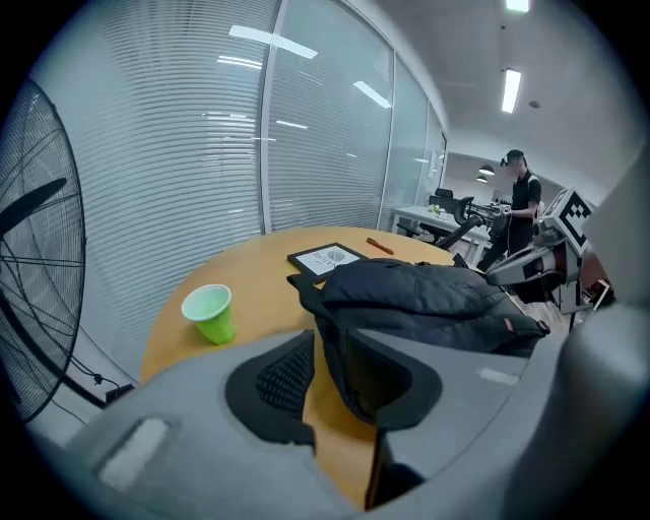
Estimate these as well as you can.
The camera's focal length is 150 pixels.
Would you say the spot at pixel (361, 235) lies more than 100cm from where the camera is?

No.

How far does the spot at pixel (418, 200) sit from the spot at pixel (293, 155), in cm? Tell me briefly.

The distance from the spot at pixel (293, 155) to the spot at pixel (418, 200) is 226.1cm.

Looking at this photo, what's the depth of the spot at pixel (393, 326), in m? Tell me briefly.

The range from the camera to the spot at pixel (393, 326) is 0.183m.

